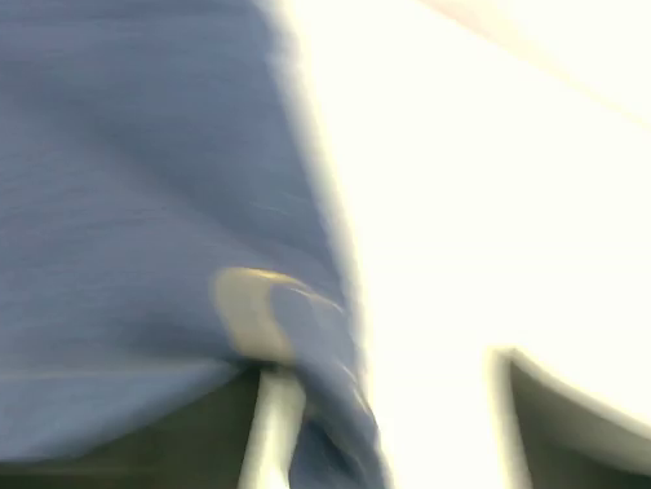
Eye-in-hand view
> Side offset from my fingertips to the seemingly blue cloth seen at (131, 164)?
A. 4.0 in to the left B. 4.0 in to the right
A. 4.0 in to the left
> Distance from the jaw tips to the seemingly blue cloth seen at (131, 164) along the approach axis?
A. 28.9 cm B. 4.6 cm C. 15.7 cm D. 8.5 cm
D. 8.5 cm
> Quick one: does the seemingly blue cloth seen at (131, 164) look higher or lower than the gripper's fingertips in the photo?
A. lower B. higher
B. higher
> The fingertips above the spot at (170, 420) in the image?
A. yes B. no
A. yes
